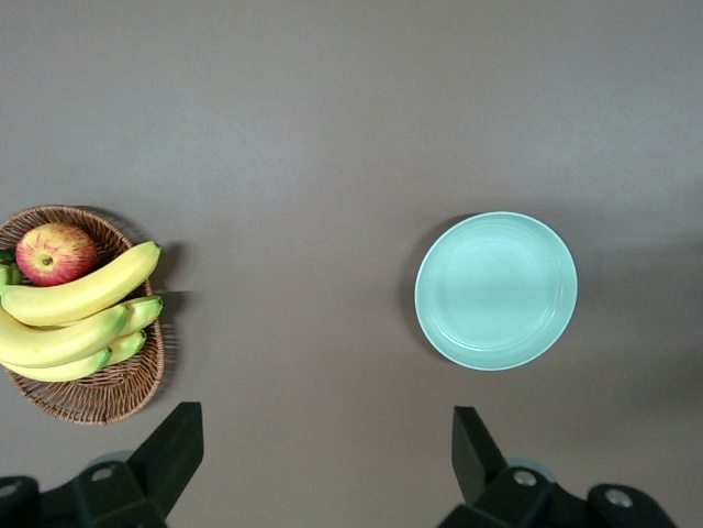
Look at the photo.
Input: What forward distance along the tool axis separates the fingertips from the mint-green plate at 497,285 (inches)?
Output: About 14.7 in.
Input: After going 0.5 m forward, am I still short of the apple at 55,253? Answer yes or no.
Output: No
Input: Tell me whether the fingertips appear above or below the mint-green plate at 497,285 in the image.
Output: The fingertips appear below the mint-green plate at 497,285 in the image.
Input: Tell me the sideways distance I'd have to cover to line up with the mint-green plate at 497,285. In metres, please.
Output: 0.188 m right, approximately.
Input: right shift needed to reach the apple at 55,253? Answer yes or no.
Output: No
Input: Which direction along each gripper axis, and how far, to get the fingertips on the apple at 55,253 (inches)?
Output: Move the gripper 12.4 in left, 2.1 in up and 11.8 in forward.
